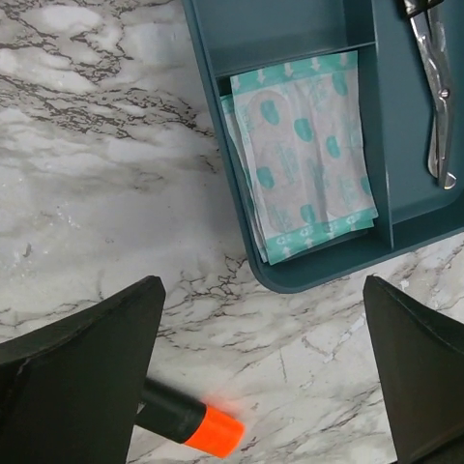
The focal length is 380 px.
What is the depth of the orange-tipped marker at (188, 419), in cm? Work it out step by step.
True size ≈ 2.6 cm
Opposite edges: (179, 442), (197, 400)
Apparent size = √((197 - 179)² + (442 - 400)²) = 46 px
Distance = focal length · true size / apparent size = 380 · 2.6 / 46 = 21.5 cm
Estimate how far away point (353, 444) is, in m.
0.30
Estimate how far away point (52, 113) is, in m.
0.16
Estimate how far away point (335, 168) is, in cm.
20.4
